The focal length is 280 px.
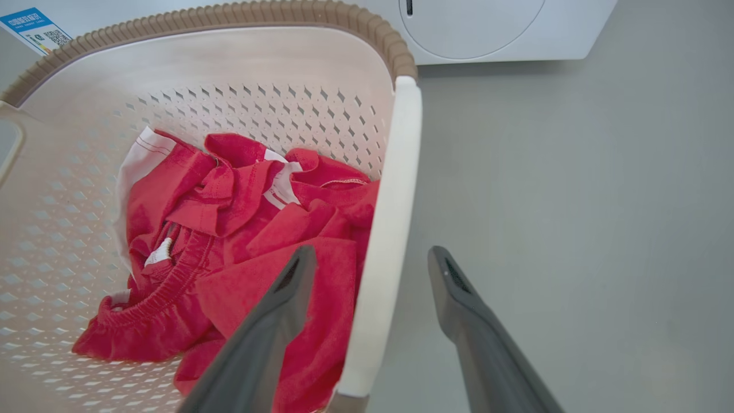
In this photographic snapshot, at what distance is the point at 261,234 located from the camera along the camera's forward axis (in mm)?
190

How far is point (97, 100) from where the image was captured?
18.4 cm

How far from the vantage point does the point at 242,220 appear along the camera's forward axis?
0.21 m

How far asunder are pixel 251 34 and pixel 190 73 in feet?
0.19

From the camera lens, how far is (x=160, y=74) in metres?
0.18

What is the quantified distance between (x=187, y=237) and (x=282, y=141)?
0.322 ft

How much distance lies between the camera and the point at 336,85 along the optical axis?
15.7cm

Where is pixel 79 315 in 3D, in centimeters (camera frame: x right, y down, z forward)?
(-19.7, 5.8, 18.9)

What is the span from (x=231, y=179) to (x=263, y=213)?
0.03 meters

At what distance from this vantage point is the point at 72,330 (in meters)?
0.18

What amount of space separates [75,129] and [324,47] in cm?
18.0

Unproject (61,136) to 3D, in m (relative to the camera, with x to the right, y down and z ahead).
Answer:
(-0.201, -0.063, 0.179)

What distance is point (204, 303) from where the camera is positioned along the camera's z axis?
18.8 cm

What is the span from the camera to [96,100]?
184 mm

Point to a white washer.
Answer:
(487,29)
